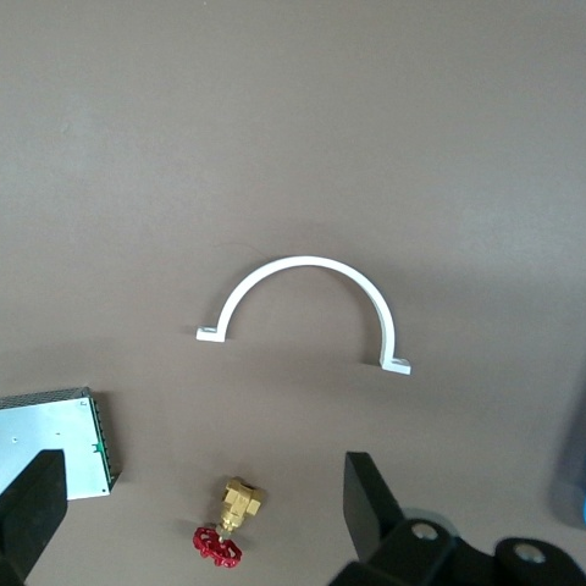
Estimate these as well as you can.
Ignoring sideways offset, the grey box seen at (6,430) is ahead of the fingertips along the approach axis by 26.4 cm.
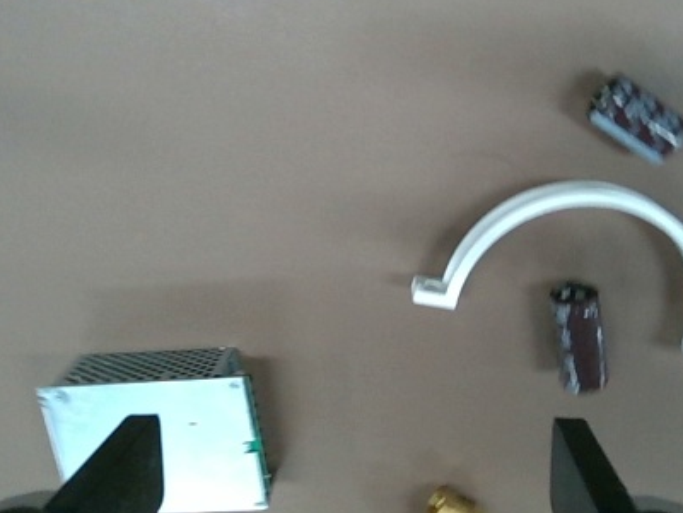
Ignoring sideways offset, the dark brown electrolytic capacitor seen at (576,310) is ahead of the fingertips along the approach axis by 22.5 cm.
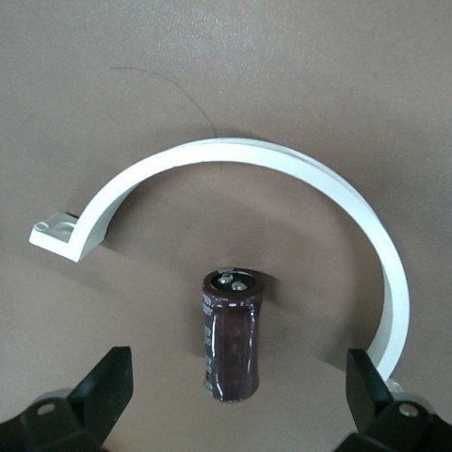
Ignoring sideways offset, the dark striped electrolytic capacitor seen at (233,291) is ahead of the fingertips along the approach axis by 0.8 cm.
